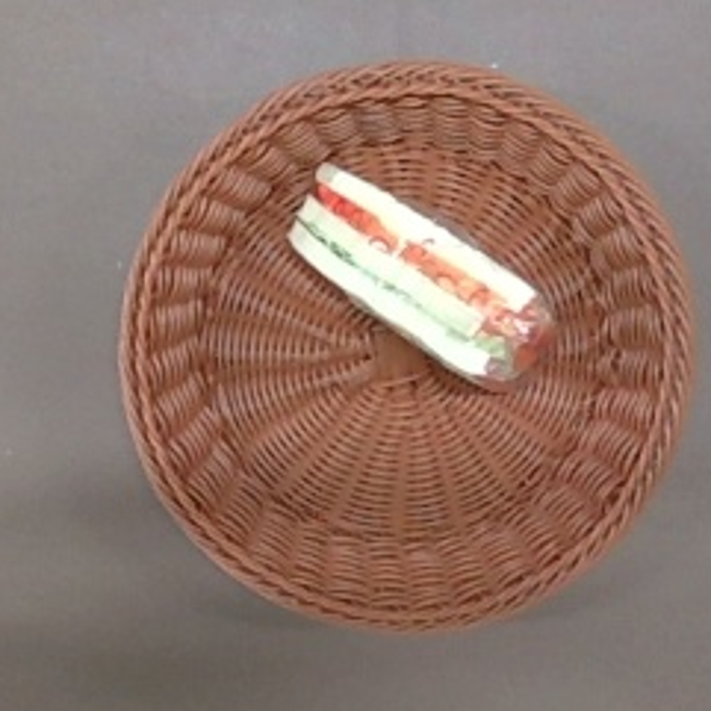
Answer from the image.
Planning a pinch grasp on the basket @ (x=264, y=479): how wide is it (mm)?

I'd put it at 293 millimetres.

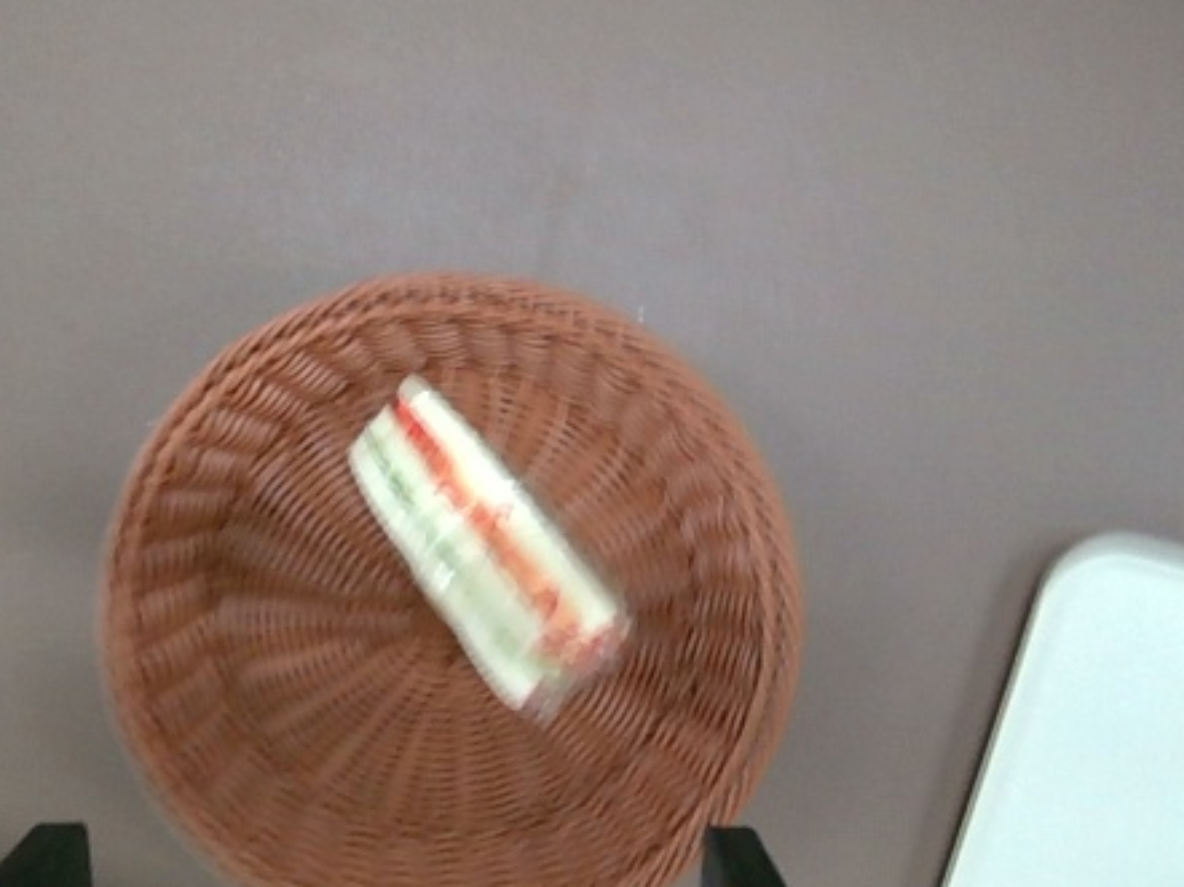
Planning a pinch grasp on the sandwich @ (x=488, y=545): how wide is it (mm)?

I'd put it at 53 millimetres.

